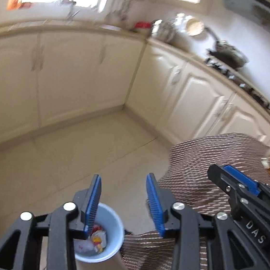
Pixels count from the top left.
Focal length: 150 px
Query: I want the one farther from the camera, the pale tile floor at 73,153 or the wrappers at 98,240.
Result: pale tile floor
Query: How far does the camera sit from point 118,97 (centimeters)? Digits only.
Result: 137.5
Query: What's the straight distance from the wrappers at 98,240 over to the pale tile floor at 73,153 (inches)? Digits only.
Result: 24.4
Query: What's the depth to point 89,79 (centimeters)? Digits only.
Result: 99.0
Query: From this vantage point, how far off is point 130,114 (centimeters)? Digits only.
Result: 151.8
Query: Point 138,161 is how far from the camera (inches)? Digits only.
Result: 44.2
